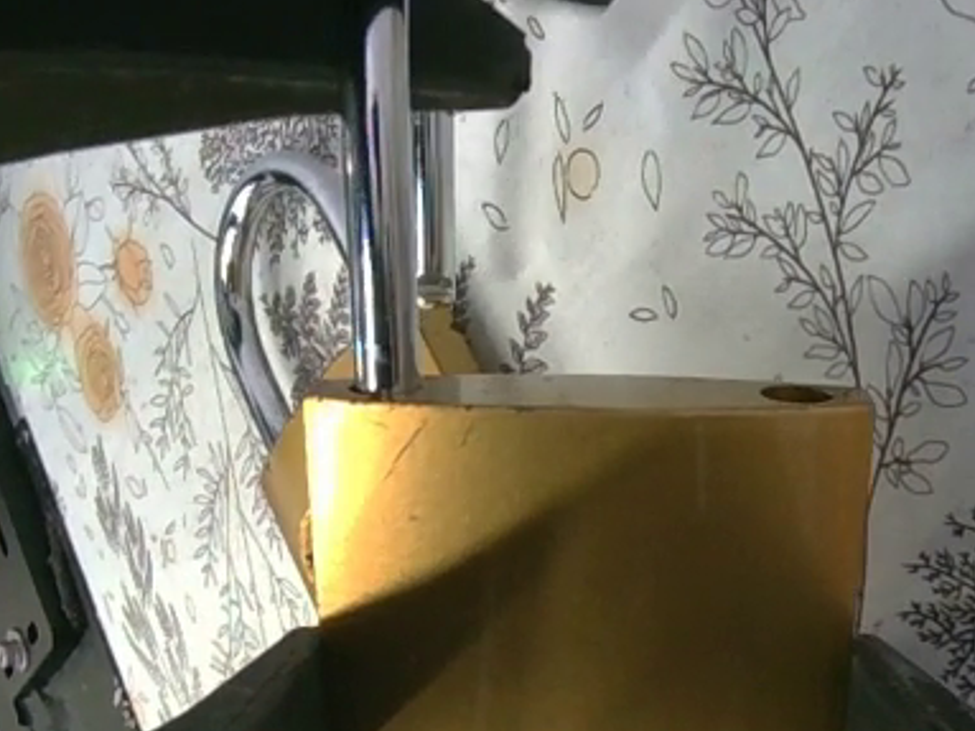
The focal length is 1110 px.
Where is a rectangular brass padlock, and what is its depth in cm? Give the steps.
Position in the image: (584, 543)
Opposite edges: (314, 580), (861, 588)
Size in pixels = √((861 - 314)² + (588 - 580)²) = 547 px
True size ≈ 6.6 cm
Depth = focal length · true size / size in pixels = 1110 · 6.6 / 547 = 13.4 cm
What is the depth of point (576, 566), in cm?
12.5
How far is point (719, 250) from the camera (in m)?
0.16
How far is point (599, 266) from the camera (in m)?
0.17
